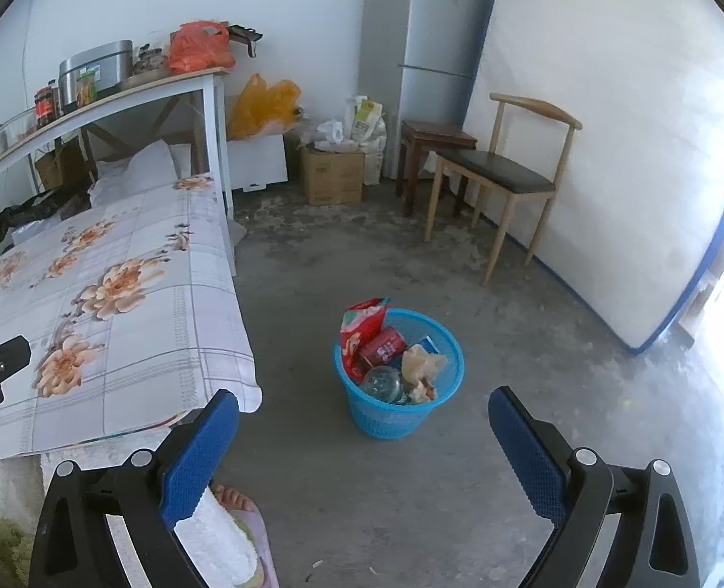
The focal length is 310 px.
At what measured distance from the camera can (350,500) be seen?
54.9 cm

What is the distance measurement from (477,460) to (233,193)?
1.760 metres

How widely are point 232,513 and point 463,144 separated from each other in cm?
154.7

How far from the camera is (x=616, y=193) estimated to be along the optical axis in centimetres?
85.2

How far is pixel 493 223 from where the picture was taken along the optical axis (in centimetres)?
152.6

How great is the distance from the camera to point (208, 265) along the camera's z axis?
351 millimetres

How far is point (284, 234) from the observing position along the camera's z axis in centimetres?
132.0

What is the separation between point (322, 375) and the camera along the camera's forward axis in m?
0.794

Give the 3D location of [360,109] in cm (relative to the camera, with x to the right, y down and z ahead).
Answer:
(-1.1, -117.8, 172.9)

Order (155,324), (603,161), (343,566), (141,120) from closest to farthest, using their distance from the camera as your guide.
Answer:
(155,324), (343,566), (603,161), (141,120)

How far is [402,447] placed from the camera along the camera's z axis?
2.136ft

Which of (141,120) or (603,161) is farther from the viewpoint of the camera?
(141,120)

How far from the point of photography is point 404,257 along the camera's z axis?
124.1 cm

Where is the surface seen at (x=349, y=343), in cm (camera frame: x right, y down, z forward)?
(-2.5, 10.1, 62.8)

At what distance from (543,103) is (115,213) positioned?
1.432m

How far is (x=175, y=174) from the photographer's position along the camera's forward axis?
1.194 m

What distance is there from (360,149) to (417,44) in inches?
28.96

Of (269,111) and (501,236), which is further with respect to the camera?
(269,111)

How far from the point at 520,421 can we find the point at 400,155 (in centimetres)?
169.3

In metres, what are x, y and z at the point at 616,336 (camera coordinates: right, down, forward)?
(1.055, 0.164, 0.960)

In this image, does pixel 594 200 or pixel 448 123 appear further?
pixel 448 123

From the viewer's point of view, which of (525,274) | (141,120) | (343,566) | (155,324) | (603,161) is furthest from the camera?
(141,120)

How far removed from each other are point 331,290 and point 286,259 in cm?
26.2
